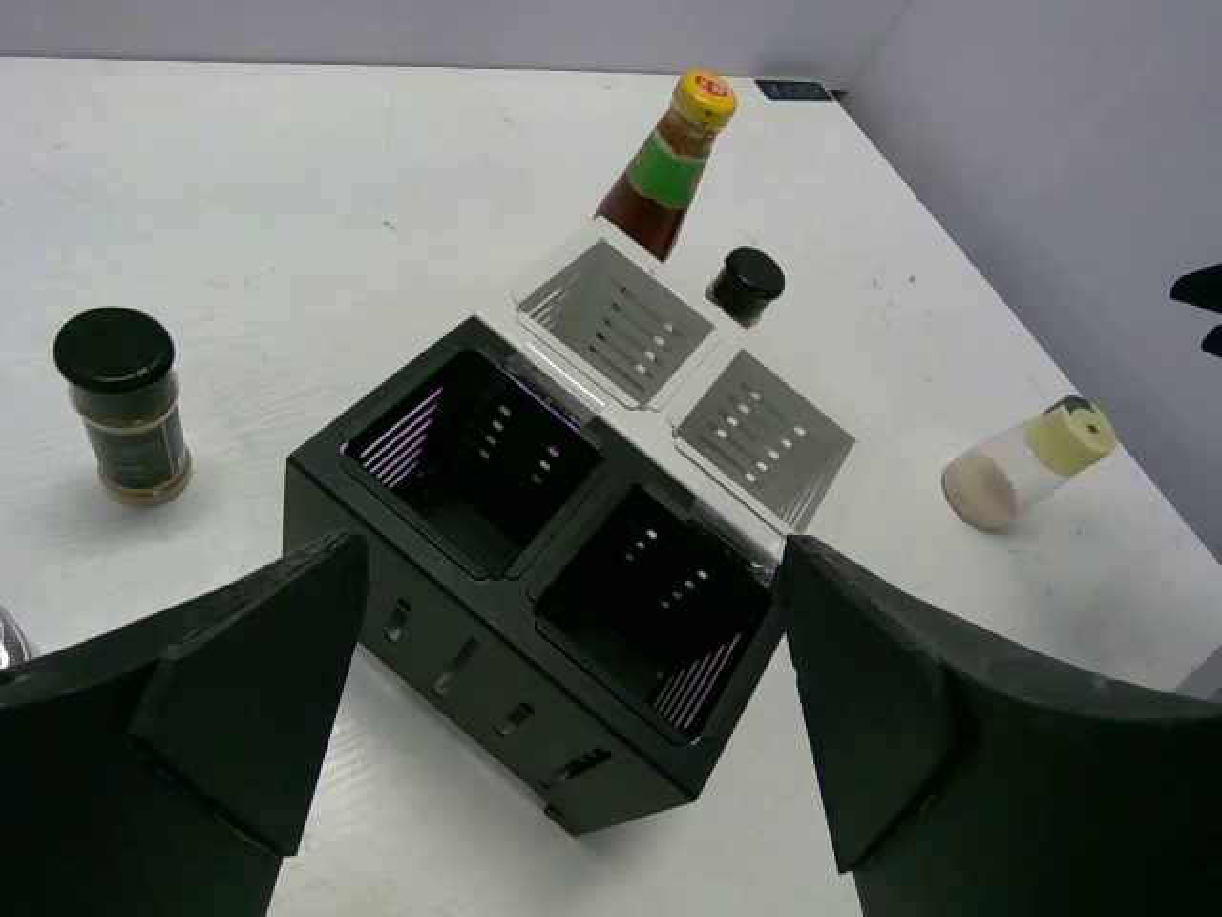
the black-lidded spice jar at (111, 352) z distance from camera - 28.8 cm
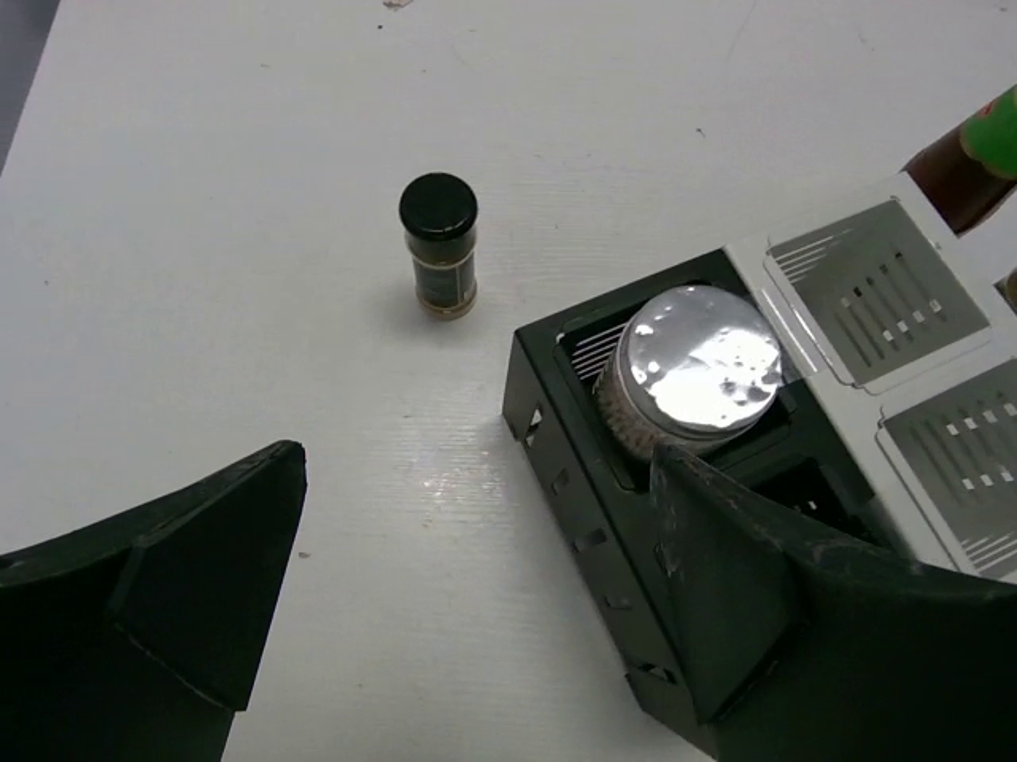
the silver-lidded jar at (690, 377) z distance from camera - 22.0 cm
